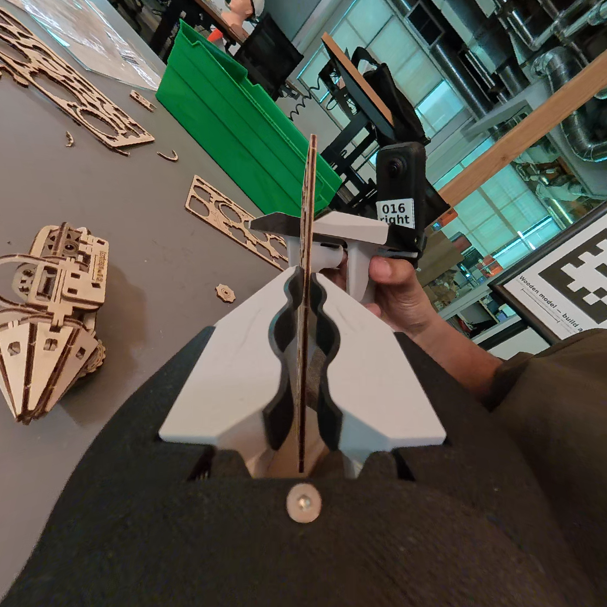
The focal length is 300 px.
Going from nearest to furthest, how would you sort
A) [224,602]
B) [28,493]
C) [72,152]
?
[224,602] < [28,493] < [72,152]

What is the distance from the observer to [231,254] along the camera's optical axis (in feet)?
1.08

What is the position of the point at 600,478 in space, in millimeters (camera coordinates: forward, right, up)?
(171, 173, -102)

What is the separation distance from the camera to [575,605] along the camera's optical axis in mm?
42

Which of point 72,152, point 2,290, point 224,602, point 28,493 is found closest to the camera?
point 224,602

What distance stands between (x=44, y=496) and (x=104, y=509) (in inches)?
4.10

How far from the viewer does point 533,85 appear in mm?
3368

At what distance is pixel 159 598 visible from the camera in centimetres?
4.1

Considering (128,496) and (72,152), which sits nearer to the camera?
(128,496)

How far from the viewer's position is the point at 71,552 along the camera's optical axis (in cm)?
4.9

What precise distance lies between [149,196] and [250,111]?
21.3 cm

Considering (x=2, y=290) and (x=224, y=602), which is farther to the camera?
(x=2, y=290)

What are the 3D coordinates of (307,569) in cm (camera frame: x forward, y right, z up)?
(4.3, 0.1, -3.8)

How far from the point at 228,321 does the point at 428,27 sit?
700.7 centimetres

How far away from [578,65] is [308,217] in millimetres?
4446

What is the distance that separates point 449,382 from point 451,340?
0.27 meters

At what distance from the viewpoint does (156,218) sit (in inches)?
10.81

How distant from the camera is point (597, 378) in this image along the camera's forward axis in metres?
0.23

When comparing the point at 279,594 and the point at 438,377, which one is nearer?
the point at 279,594

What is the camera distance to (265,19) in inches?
97.31

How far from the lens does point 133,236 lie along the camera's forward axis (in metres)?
0.24

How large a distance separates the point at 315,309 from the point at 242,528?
0.275 feet

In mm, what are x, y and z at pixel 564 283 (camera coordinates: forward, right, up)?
(639, 570, 45)
